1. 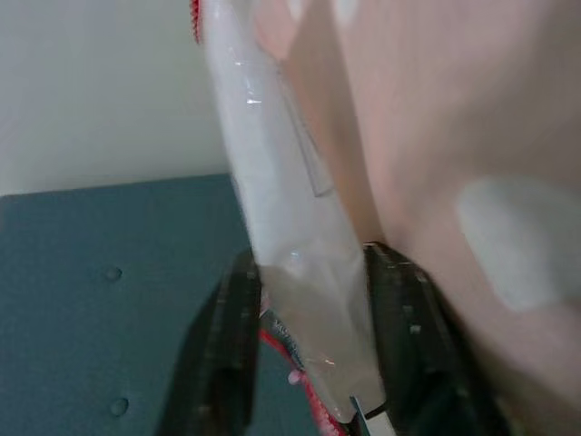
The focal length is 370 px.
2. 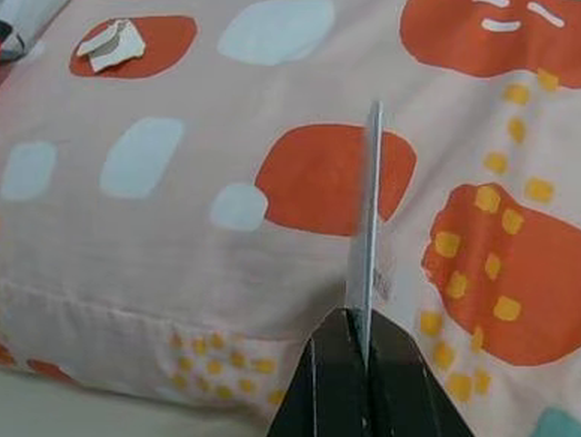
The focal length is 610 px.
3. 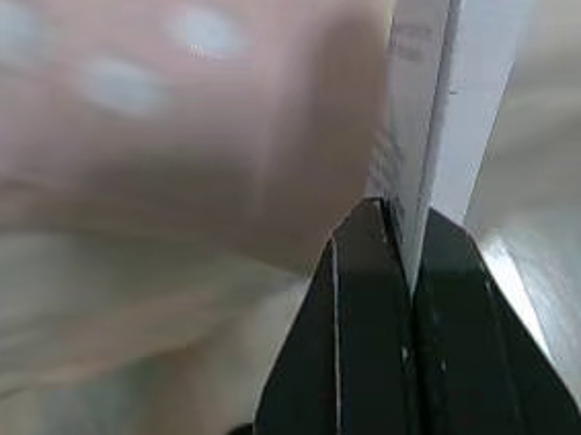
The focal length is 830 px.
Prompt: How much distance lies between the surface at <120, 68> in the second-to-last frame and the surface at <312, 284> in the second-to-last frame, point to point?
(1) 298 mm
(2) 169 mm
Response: 2

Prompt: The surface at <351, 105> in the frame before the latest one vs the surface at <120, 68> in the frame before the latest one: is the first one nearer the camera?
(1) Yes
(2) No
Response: 1

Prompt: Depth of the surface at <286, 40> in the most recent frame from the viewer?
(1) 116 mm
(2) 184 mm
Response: 2

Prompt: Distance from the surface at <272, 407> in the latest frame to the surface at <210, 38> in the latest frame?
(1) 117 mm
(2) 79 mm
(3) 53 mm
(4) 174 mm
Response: 1

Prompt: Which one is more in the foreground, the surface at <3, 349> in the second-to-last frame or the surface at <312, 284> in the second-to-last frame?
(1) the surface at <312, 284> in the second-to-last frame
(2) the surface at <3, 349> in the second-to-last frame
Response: 1

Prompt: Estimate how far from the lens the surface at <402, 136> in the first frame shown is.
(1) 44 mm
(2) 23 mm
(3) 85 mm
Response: 3

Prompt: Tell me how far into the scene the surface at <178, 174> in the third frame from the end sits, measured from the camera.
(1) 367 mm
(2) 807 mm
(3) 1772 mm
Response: 2

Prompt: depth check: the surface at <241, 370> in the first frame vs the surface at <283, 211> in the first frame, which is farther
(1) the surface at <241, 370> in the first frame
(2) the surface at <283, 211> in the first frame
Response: 2

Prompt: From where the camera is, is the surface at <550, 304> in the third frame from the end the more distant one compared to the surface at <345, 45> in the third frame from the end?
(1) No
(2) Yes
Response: 1

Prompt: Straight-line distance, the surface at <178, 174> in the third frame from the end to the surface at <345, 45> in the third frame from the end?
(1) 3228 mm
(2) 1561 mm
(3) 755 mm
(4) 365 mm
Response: 3

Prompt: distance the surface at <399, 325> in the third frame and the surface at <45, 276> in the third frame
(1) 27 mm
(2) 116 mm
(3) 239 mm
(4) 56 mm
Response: 3

